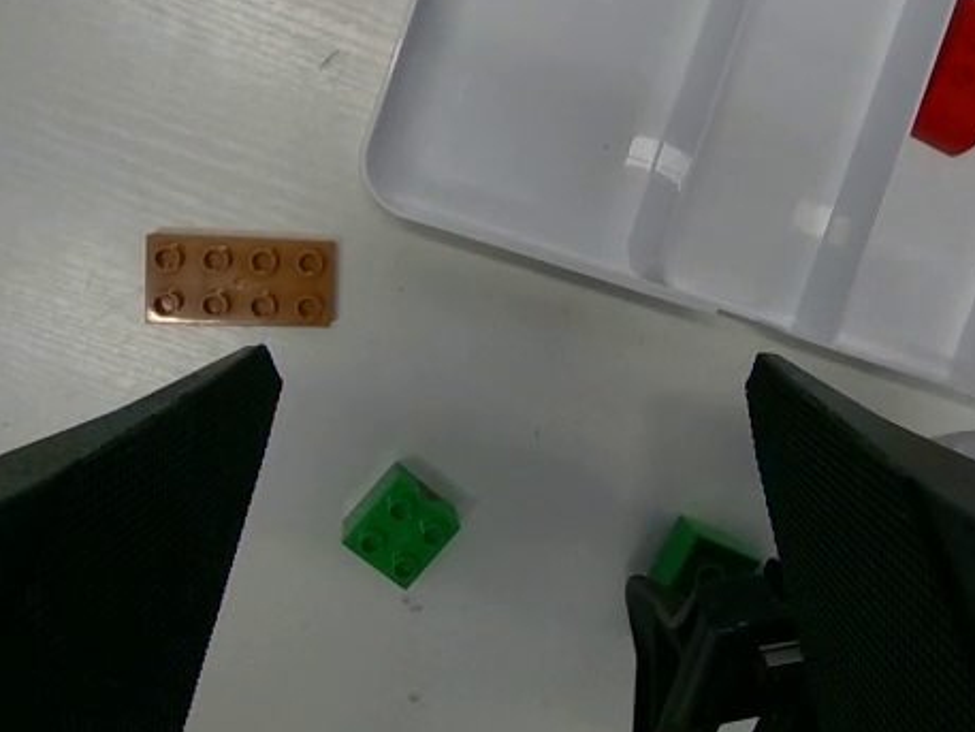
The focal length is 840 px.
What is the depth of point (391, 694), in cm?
33.3
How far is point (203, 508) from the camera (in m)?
0.12
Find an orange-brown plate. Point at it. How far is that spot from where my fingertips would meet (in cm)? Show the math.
Where the fingertips would meet: pixel (507, 365), depth ≈ 14.9 cm
Orange-brown plate: pixel (240, 280), depth ≈ 29.6 cm
Forward = object depth − fingertip depth = 29.6 − 14.9 = 14.7 cm
Right of the fingertips ≈ -10.1 cm
Down from the fingertips ≈ -1.2 cm
Total distance = √(forward² + right² + down²) = √(14.7² + (-10.1)² + (-1.2)²) = 17.9 cm
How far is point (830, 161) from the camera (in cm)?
34.0
